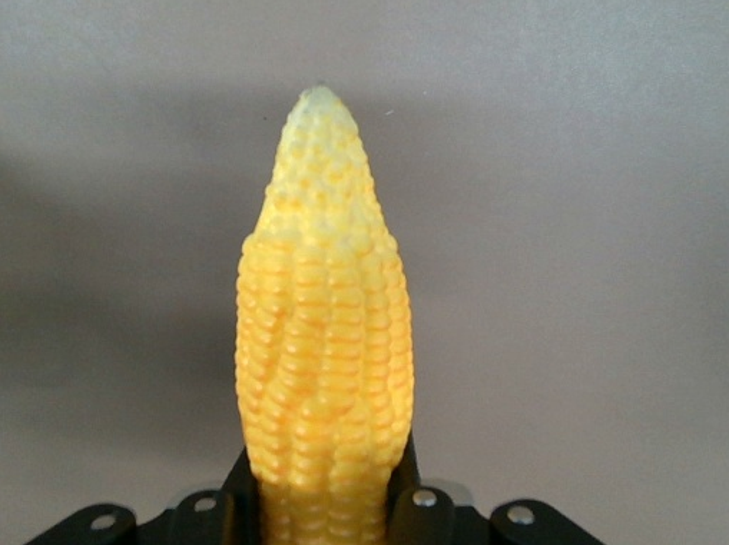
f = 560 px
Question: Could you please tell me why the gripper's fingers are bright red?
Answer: They're actually black, not red.

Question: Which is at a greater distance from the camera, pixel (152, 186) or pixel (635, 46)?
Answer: Pixel (152, 186).

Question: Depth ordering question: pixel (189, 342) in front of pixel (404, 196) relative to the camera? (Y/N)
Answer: N.

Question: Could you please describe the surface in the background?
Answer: It is a plain, smooth grey surface with some soft shadows.

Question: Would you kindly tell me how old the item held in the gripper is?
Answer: I'm sorry, but its age can't be told from the photo.

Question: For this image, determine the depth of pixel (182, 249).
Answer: 15.6 in.

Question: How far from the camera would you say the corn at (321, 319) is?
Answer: 4.5 in.

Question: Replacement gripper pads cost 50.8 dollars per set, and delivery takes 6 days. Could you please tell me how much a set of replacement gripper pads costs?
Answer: 50.8 dollars

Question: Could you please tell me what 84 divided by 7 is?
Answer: It is 12.

